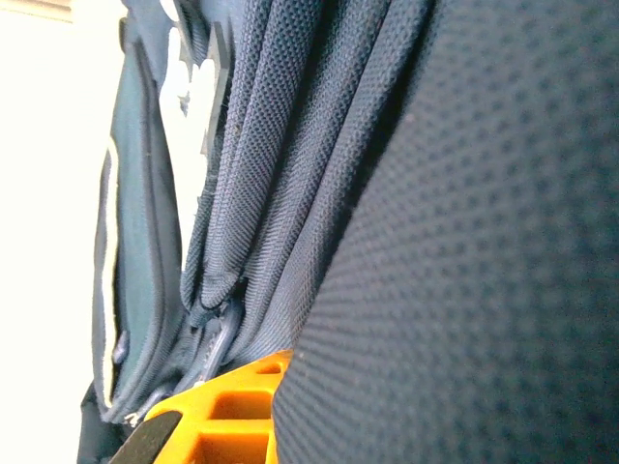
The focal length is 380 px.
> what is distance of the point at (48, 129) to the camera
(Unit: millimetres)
Roughly 570 mm.
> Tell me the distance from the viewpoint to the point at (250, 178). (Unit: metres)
Roughly 0.113 m from the viewpoint.
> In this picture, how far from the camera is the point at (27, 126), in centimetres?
Roughly 55.4 cm from the viewpoint.
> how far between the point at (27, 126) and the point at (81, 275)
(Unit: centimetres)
Just about 23.9 cm.
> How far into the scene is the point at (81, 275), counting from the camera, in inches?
I'd say 23.7 in.
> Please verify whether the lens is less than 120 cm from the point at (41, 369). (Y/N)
Y.
